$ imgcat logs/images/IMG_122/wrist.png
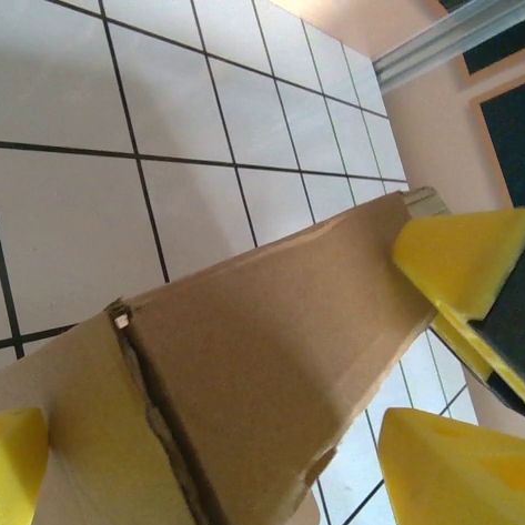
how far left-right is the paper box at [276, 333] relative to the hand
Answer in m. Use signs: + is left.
-0.012

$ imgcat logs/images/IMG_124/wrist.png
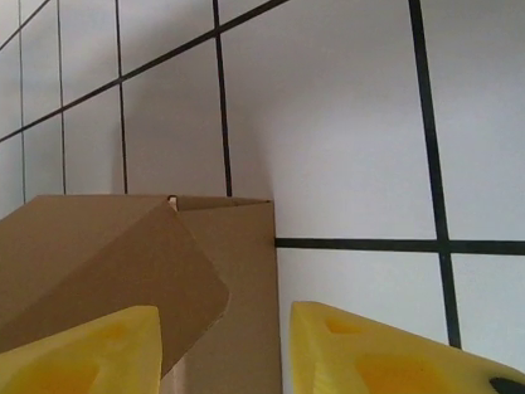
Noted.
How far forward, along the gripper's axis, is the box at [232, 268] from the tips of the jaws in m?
0.087

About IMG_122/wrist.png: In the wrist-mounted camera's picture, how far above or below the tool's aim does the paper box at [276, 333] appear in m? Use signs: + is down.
-0.022

